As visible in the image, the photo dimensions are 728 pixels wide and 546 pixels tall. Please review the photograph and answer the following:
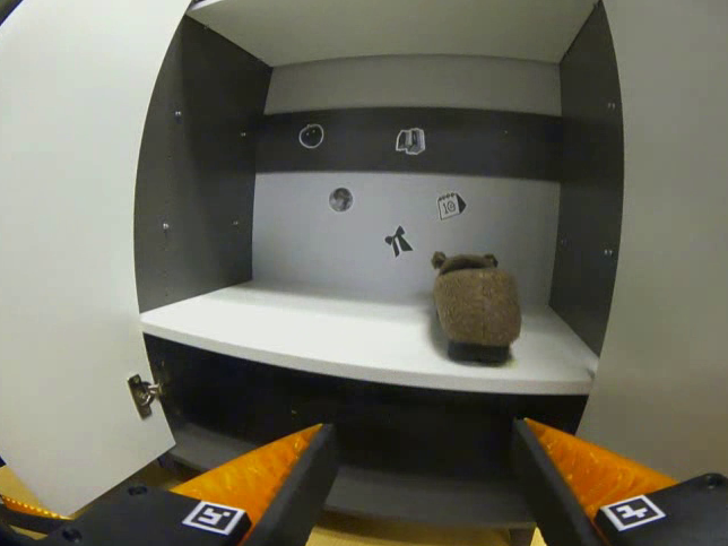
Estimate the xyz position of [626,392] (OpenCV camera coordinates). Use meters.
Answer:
(0.179, 0.098, 0.188)

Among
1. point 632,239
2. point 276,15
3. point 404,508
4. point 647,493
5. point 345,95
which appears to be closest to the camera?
point 647,493

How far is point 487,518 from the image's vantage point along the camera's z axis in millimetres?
277

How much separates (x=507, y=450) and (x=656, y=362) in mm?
316

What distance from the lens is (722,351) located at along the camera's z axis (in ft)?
0.322

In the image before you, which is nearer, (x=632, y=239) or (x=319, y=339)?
(x=632, y=239)

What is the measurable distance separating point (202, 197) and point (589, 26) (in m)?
0.571

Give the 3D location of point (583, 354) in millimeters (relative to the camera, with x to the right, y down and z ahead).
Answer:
(217, 95, 303)

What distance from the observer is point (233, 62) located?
0.454 metres

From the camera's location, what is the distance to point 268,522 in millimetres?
75

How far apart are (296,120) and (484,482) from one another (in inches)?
25.88

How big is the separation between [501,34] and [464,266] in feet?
1.279

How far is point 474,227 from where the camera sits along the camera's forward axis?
0.507 meters

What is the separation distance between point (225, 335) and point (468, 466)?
33.4cm

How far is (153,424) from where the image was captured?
1.161 ft

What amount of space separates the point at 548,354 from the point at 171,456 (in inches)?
19.04

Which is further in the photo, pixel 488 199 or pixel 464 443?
pixel 488 199

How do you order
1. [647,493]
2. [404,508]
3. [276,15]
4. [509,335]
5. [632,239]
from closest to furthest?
[647,493], [632,239], [509,335], [404,508], [276,15]

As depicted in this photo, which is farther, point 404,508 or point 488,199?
point 488,199

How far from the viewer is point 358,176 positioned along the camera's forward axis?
1.769 ft

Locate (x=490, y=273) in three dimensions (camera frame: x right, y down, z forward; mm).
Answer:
(102, 0, 280)

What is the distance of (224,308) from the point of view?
1.405 ft

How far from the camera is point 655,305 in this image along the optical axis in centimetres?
16.9
